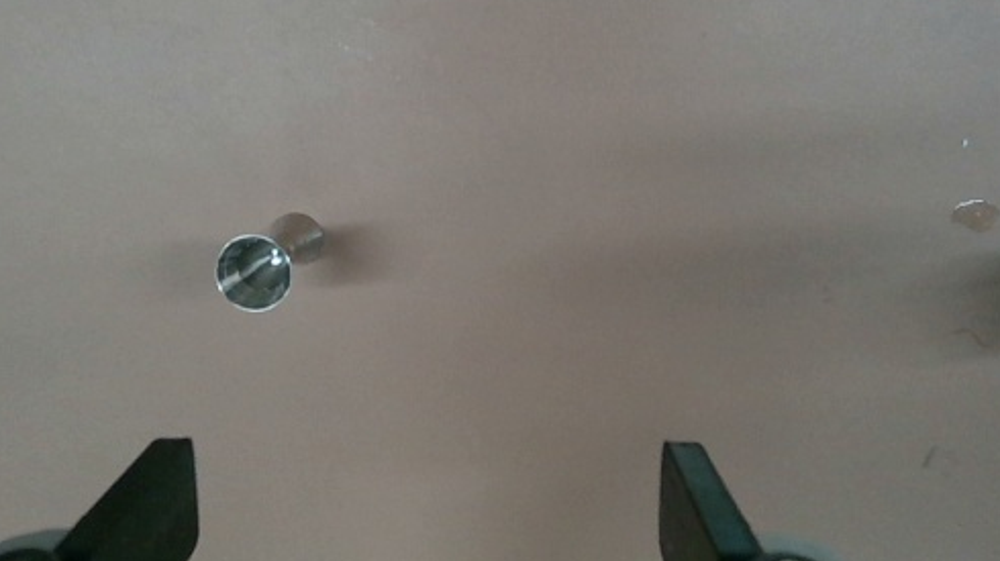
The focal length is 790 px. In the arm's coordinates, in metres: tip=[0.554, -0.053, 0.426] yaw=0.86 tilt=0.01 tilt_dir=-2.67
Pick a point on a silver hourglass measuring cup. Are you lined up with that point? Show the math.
Silver hourglass measuring cup: at (256, 264)
Where the gripper would land: (468, 223)
Offset right in the image ~ -0.128 m
Offset up in the image ~ -0.009 m
Image right, in the arm's axes = (cos(yaw), sin(yaw)) = (cos(0.86), sin(0.86)) = (0.652, 0.758)
Image up, in the arm's axes = (-sin(yaw), cos(yaw)) = (-0.758, 0.652)
Move = offset right * image right + offset up * image up = -0.128 * (0.652, 0.758) + (-0.009) * (-0.758, 0.652) = (-0.077, -0.103) m
Target = tip + move = (0.554, -0.053) + (-0.077, -0.103) = (0.477, -0.156) m
Distance to move = sqrt((-0.077)**2 + (-0.103)**2) = 0.129 m
Lined up (within 0.02 m)? 0.129 >= 0.02, so no
